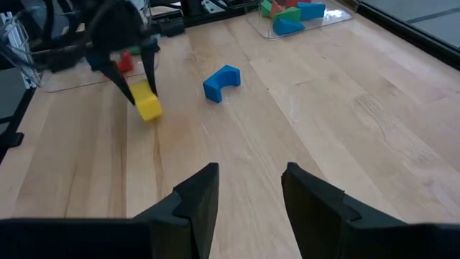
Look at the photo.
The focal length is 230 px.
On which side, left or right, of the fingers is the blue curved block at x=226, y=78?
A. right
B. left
B.
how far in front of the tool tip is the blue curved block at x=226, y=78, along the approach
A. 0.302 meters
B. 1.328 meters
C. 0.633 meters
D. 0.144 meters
A.
